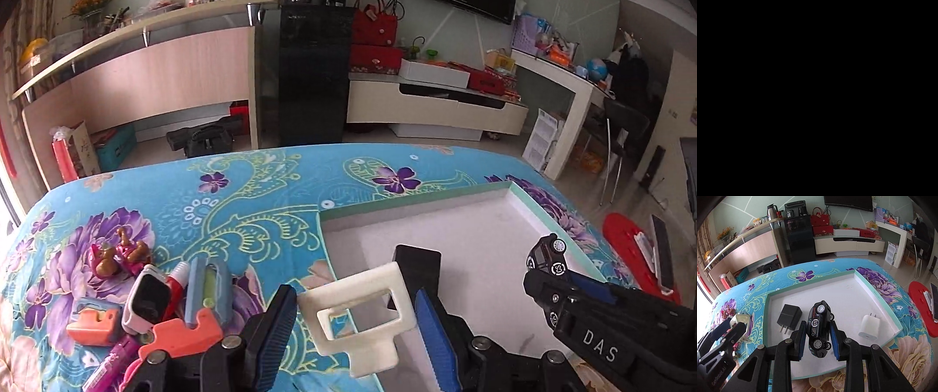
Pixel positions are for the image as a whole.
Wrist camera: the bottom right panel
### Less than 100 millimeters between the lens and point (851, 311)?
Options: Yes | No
No

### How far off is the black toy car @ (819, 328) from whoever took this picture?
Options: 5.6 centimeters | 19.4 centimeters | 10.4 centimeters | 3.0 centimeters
10.4 centimeters

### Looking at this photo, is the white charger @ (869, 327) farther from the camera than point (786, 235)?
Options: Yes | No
No

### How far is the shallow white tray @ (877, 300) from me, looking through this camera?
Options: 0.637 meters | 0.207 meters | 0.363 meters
0.207 meters

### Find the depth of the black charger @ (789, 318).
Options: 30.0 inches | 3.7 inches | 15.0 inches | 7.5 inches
7.5 inches

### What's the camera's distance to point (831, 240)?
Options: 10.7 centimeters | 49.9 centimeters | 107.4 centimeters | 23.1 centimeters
107.4 centimeters

